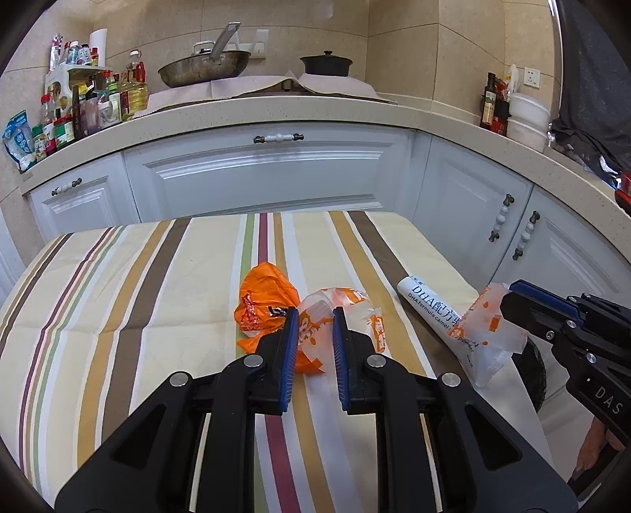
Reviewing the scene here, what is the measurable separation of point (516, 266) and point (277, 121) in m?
0.64

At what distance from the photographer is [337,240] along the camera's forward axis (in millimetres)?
323

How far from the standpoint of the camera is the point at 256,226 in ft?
1.12

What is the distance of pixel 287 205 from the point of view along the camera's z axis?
0.64 meters

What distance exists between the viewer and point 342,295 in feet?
0.47

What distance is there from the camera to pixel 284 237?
323 millimetres

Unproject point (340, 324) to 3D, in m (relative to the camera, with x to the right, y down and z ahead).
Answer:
(0.010, 0.030, 0.101)

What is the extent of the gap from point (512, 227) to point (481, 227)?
0.09 metres

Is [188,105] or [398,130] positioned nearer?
[188,105]

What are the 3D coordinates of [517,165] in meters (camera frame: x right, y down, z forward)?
(0.401, -0.178, 0.337)

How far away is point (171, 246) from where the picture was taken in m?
0.29

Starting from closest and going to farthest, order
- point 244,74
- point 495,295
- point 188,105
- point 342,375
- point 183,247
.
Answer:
point 342,375 < point 495,295 < point 183,247 < point 188,105 < point 244,74

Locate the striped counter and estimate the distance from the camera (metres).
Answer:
(118, 316), 0.193 metres

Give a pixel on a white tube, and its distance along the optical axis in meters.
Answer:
[430, 312], 0.200 meters

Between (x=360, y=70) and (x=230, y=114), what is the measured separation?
2.863 ft

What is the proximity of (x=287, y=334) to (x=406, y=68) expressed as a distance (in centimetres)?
102.1

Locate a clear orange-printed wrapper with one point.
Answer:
(347, 312)

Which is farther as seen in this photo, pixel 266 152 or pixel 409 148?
pixel 409 148

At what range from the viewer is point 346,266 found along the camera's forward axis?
0.919 feet

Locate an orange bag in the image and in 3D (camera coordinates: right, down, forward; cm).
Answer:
(262, 304), at (-4.0, 3.7, 17.5)

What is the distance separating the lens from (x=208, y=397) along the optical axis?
0.06m
